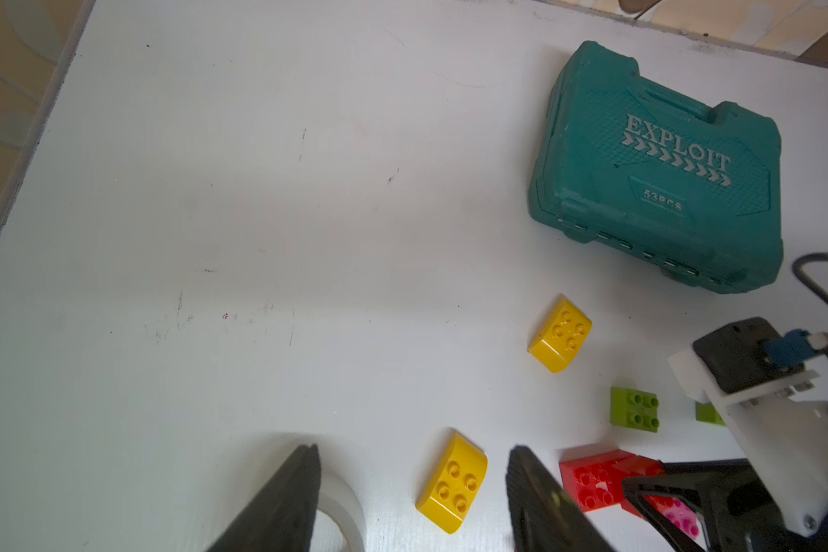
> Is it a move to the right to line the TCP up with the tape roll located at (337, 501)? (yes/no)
No.
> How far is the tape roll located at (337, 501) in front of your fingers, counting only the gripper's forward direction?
65 mm.
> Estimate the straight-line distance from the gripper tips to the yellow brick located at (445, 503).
184 mm.
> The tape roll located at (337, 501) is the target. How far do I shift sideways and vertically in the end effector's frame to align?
52 mm left and 130 mm down.
